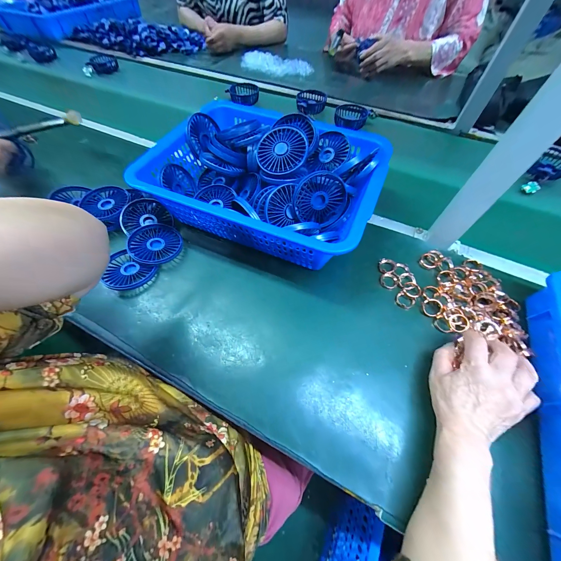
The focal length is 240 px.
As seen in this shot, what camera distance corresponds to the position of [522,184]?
53.3 centimetres

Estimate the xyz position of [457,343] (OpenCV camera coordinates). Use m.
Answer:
(0.242, 0.086, 0.322)

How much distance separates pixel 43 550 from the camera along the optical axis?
12.4 centimetres

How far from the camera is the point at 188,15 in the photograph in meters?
0.898

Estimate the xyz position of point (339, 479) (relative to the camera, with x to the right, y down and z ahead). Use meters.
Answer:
(0.068, 0.229, 0.271)

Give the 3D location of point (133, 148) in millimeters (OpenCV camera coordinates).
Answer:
(-362, -324, 579)

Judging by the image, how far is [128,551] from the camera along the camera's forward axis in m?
0.142

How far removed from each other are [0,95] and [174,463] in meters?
1.055

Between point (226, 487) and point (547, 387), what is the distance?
1.275ft

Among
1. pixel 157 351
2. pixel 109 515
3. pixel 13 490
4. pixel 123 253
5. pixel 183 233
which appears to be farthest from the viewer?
pixel 183 233

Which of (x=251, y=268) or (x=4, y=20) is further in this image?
(x=4, y=20)

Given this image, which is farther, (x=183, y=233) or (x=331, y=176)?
(x=183, y=233)

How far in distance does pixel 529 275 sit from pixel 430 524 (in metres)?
0.427

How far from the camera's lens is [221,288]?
15.84 inches

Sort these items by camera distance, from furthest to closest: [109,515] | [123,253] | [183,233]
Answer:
[183,233] > [123,253] > [109,515]

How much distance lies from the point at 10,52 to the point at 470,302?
1500 mm

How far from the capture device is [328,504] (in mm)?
781

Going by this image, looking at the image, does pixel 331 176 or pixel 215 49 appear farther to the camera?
pixel 215 49

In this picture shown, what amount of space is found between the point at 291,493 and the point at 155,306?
1.360 feet

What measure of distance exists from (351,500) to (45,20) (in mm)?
1795

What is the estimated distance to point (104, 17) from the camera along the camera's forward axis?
807 millimetres

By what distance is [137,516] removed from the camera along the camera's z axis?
0.161 metres

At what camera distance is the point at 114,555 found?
0.136 m
